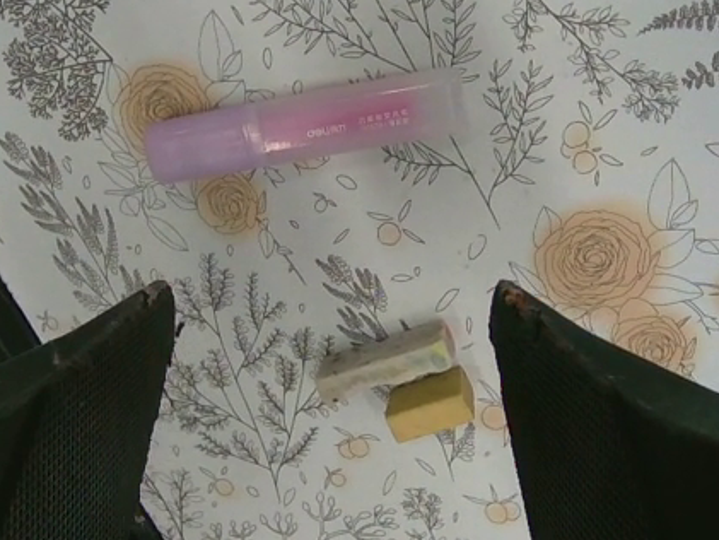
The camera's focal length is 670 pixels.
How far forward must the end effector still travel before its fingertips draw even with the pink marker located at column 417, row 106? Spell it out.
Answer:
nine centimetres
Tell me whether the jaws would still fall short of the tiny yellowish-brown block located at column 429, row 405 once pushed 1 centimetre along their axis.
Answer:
yes
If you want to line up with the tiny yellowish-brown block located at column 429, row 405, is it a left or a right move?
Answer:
right
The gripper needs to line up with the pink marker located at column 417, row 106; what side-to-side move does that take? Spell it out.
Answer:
right by three centimetres
